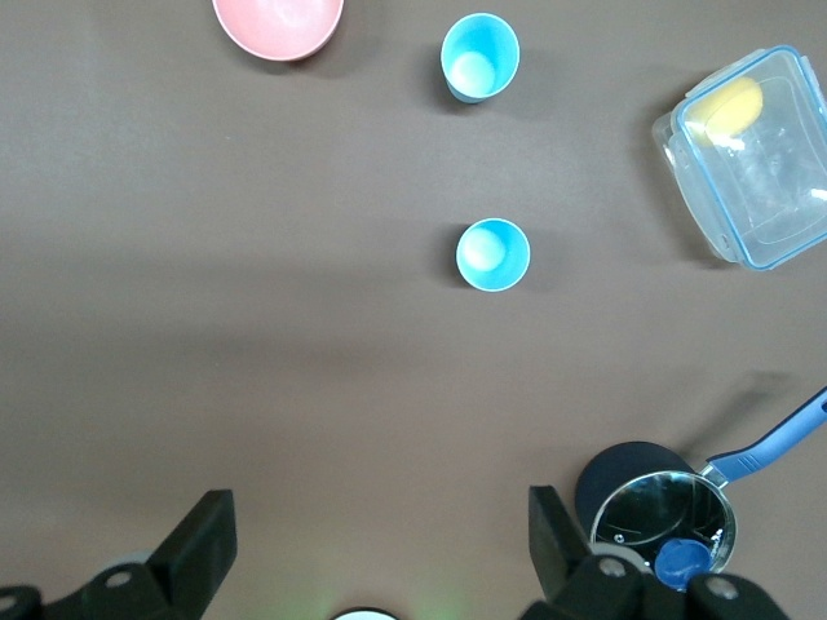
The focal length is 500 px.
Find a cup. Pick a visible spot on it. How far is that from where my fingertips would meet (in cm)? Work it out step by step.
Where the fingertips would meet: at (383, 494), depth ≈ 16.4 cm
Cup: at (481, 45), depth ≈ 54.7 cm
Forward = object depth - fingertip depth = 54.7 - 16.4 = 38.3 cm
Right of the fingertips ≈ 8.2 cm
Down from the fingertips ≈ -35.3 cm
Total distance = √(forward² + right² + down²) = √(38.3² + 8.2² + (-35.3)²) = 52.7 cm
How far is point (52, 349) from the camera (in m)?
0.63
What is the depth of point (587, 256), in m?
0.60
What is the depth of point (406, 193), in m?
0.59
